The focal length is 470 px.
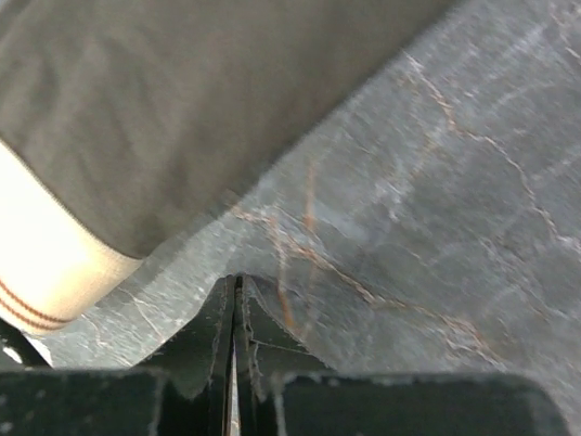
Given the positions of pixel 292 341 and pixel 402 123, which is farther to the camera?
pixel 402 123

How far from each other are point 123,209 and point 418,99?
0.091 meters

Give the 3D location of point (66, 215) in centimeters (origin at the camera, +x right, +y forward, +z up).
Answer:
(-6.4, 12.8, 0.1)

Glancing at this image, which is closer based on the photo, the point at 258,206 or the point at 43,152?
the point at 43,152

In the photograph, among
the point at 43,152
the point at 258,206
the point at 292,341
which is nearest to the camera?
the point at 292,341

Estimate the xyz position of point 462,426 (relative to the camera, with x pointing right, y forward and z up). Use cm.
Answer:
(1.2, 3.3, -1.4)

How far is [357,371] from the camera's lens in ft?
0.508

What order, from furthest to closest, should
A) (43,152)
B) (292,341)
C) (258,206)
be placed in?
(258,206)
(43,152)
(292,341)

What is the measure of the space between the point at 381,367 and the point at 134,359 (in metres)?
0.084

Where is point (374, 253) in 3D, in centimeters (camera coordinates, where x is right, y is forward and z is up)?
(2.6, 14.8, -1.1)

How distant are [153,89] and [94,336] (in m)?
0.088

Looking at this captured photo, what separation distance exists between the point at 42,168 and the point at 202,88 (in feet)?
0.167

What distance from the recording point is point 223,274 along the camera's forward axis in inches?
5.98

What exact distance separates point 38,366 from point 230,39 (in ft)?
0.434

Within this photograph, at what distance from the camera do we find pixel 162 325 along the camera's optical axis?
0.155 meters

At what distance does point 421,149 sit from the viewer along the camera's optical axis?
0.143m

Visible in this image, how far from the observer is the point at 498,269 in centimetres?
14.8

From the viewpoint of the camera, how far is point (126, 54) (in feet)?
0.431

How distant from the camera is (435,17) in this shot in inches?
5.40

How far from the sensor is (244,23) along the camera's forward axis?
13.2 centimetres

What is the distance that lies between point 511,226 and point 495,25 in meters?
0.057

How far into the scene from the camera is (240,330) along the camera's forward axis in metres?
0.098
